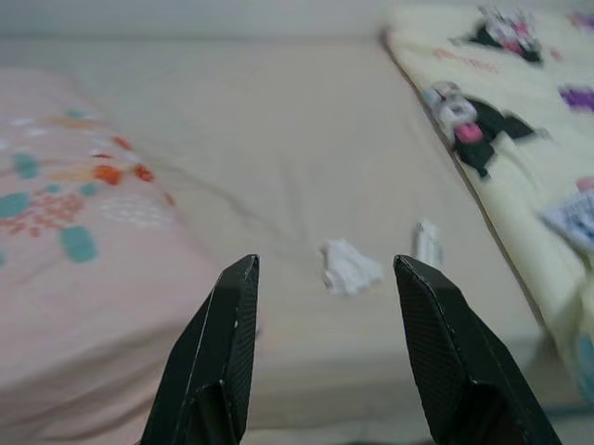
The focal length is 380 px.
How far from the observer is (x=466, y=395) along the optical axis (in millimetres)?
67

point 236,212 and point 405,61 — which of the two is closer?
point 236,212

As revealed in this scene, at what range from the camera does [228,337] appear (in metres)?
0.075

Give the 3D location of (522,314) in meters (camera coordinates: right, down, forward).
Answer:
(0.280, 0.122, 0.467)

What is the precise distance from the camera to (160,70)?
0.856 metres

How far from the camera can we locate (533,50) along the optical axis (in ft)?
2.896

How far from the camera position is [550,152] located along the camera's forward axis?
2.039 feet

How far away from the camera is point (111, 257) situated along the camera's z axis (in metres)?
0.335

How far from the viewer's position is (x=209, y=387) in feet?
0.217

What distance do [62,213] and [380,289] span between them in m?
0.362

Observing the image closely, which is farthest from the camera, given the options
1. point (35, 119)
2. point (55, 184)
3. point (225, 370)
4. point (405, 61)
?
point (405, 61)

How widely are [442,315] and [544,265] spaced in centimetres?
49.0

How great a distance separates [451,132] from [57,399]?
2.236ft

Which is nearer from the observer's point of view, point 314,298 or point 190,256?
point 190,256

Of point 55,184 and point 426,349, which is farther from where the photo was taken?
point 55,184

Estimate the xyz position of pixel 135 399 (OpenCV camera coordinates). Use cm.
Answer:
(-15.7, 17.5, 35.7)

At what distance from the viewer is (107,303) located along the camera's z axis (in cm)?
31.6

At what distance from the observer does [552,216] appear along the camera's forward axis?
0.512 metres

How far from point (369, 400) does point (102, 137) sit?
0.474 m

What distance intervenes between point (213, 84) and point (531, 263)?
694 mm

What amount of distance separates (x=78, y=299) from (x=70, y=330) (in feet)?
0.081

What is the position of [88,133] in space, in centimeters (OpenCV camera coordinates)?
(-26.1, -10.4, 46.2)

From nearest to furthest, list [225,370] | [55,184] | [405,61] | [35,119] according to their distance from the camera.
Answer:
[225,370] → [55,184] → [35,119] → [405,61]
